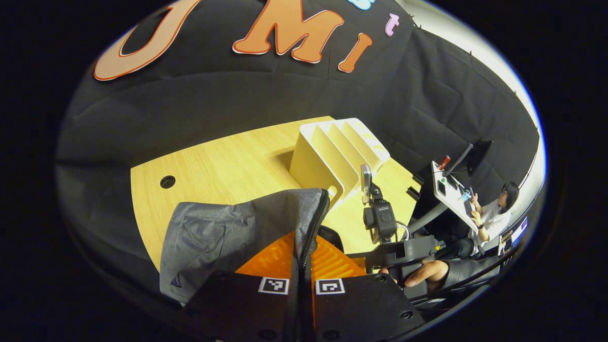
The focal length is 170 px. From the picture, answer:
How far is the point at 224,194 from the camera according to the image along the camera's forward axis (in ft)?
1.433

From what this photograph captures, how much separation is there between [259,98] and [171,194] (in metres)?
0.488

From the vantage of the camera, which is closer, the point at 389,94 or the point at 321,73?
the point at 321,73

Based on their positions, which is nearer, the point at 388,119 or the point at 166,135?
the point at 166,135

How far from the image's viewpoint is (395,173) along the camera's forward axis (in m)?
0.761

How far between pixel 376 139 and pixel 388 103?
62.0 centimetres

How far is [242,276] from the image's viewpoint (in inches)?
2.55

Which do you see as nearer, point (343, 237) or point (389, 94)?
point (343, 237)

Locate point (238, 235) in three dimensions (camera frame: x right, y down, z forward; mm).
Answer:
(-150, 169, 329)

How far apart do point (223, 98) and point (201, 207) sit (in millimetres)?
389

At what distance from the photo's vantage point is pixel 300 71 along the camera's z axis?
20.51 inches

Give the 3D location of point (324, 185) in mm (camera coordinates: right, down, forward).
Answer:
(57, 46, 456)

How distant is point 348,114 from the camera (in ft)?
3.459

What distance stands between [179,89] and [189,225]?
41.9 cm

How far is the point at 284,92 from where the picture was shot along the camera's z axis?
58.8cm

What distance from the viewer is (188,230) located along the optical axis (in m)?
0.291

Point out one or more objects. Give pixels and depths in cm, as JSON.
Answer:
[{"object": "grey schoolbag", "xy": [229, 230], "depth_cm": 33.1}, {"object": "cream bookshelf", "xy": [336, 154], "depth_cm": 48.9}, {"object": "wooden table", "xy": [218, 161], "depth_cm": 51.9}]

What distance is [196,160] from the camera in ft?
1.627
